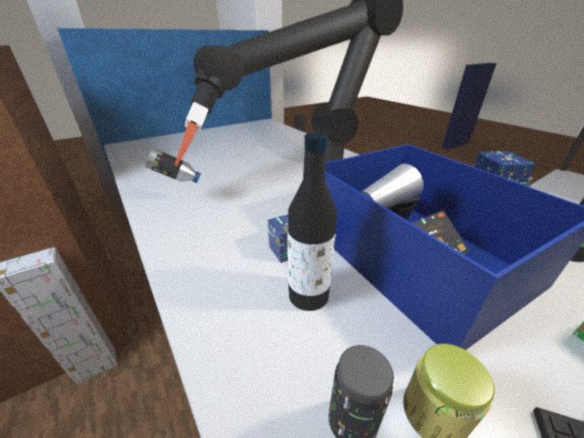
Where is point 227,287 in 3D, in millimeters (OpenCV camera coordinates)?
(-125, 134, 548)

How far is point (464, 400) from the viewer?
28.7 centimetres

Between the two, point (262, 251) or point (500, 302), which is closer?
point (500, 302)

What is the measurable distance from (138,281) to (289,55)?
1.365 metres

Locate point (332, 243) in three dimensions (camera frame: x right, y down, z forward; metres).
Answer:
(0.063, 0.038, 0.440)

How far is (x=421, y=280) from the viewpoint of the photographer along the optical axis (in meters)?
0.439

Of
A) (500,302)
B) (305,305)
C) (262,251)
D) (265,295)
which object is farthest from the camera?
(262,251)

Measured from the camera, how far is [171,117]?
1374 mm

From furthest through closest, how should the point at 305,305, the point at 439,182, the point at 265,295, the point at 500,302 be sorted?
1. the point at 439,182
2. the point at 265,295
3. the point at 305,305
4. the point at 500,302

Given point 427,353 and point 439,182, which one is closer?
point 427,353

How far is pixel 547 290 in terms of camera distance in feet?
1.776

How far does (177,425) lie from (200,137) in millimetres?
1176

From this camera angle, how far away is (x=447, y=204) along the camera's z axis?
0.690 metres

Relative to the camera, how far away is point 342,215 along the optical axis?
57.9 cm

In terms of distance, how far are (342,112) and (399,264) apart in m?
0.550

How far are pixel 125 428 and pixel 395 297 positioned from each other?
1.043m

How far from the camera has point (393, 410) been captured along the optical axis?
36.8cm

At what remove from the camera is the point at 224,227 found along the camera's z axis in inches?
28.38

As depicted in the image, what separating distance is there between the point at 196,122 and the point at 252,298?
1.536 feet

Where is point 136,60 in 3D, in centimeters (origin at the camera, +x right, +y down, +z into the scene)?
(-66.3, -67.5, 120.1)

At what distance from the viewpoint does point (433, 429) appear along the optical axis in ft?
1.043

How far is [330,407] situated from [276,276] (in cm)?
27.3
